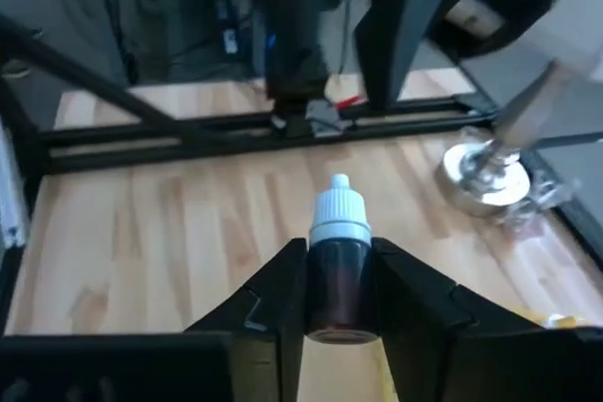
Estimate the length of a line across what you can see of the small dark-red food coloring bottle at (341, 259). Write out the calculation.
Actual size ≈ 1.6 cm
Opposite edges: (308, 259), (368, 259)
Apparent size = 368 - 308 = 60 px
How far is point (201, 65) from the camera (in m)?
1.770
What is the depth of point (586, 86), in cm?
246.0
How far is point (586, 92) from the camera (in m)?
2.405
